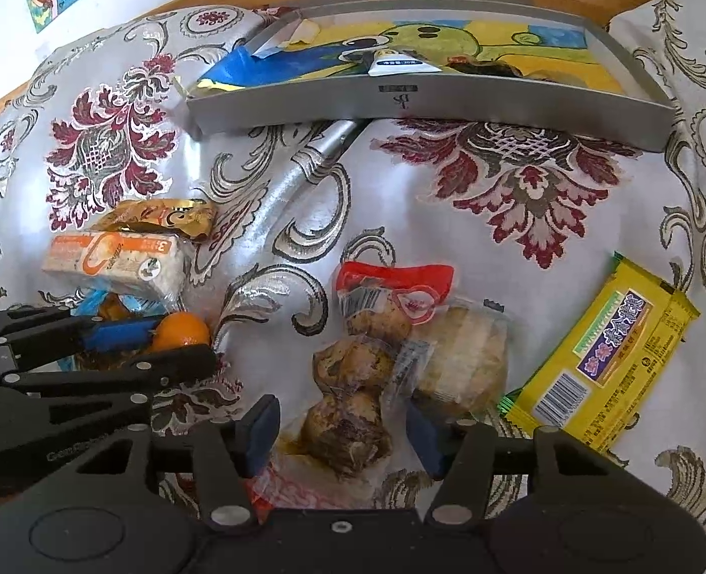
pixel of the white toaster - Not found.
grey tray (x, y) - (433, 107)
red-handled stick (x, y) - Red-handled stick not visible.
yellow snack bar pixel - (605, 357)
